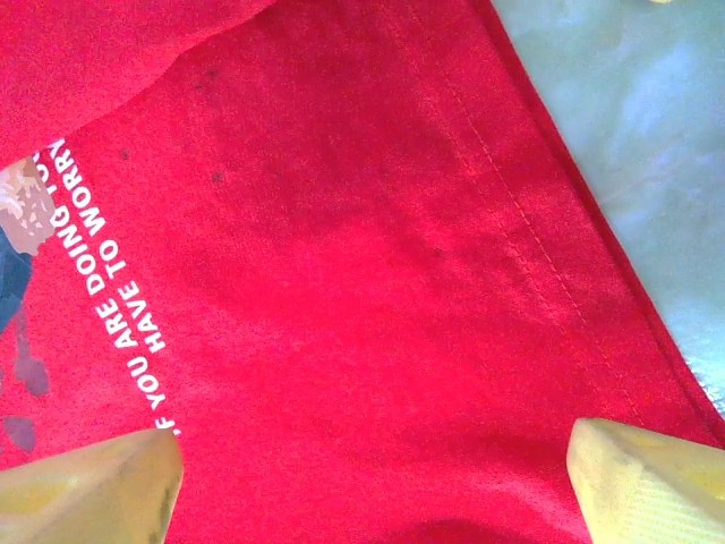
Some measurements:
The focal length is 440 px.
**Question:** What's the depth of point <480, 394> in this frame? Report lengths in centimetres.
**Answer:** 13.2cm or so.

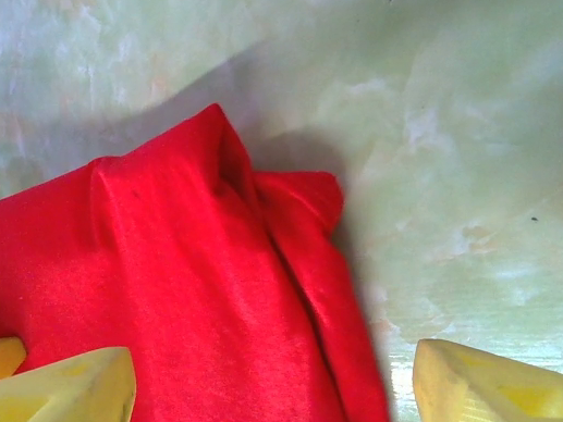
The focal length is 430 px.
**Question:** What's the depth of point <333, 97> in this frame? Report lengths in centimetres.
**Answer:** 15.8cm or so.

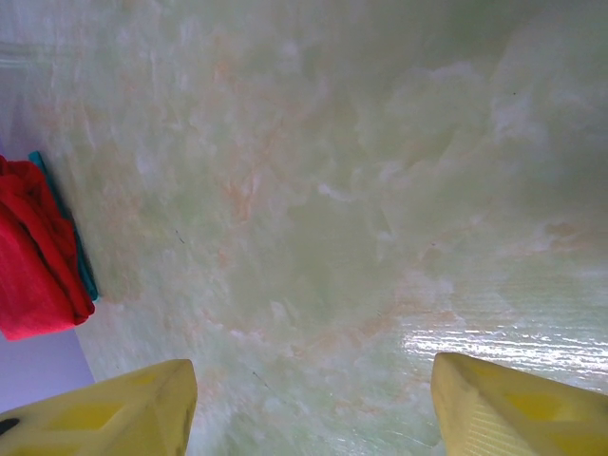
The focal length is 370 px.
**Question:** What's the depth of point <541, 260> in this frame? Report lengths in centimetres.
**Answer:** 11.8cm or so.

